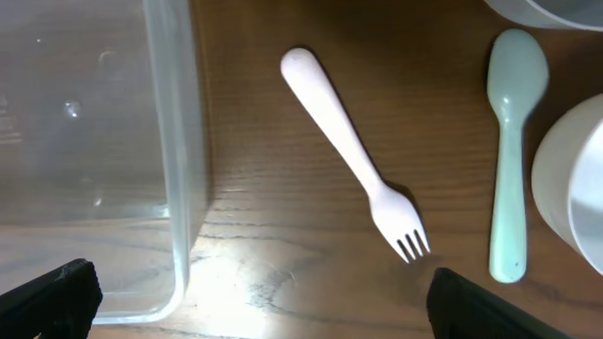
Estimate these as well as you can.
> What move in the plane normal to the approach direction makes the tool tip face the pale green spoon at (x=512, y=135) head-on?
15.6 cm to the right; 0.0 cm up.
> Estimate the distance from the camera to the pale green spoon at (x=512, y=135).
21.1 cm.
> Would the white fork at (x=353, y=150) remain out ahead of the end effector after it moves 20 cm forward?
No.
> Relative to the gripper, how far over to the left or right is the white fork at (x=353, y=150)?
6.0 cm to the right.
